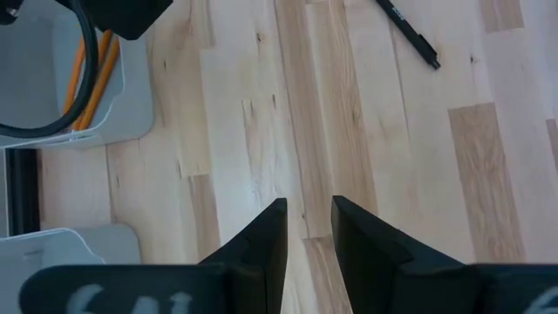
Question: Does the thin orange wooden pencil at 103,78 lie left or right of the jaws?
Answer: Left

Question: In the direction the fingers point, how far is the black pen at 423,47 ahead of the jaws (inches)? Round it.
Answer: About 9 inches

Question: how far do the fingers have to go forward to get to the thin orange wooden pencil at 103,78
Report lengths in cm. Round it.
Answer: About 26 centimetres

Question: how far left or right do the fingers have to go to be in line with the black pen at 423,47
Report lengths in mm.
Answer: Right: 139 millimetres

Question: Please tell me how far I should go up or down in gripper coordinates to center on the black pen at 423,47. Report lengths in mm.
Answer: Up: 66 millimetres

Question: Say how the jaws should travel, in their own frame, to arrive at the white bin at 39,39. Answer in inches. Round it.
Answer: Left: 12 inches, up: 3 inches and forward: 11 inches

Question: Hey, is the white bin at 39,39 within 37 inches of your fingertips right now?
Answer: Yes

